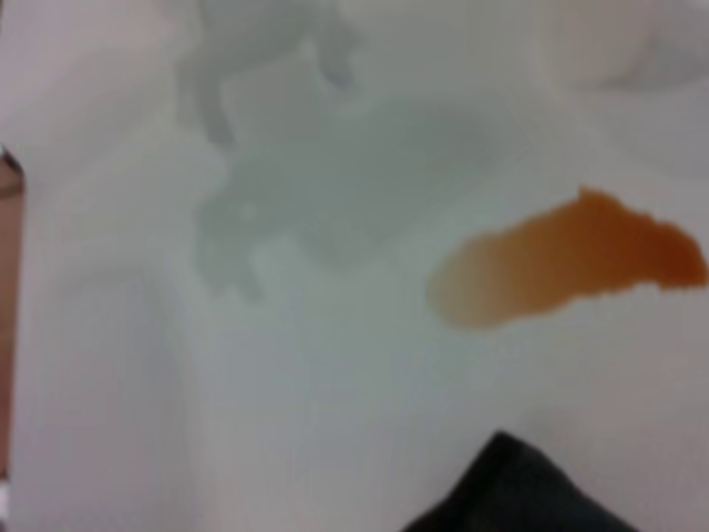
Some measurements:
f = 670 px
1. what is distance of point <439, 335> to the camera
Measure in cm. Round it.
28 cm
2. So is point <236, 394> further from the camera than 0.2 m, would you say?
yes
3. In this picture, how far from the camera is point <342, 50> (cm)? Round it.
37 cm
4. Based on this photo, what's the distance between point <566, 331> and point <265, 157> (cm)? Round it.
17 cm
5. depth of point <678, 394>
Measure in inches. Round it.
10 in
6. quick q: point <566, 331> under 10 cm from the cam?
no
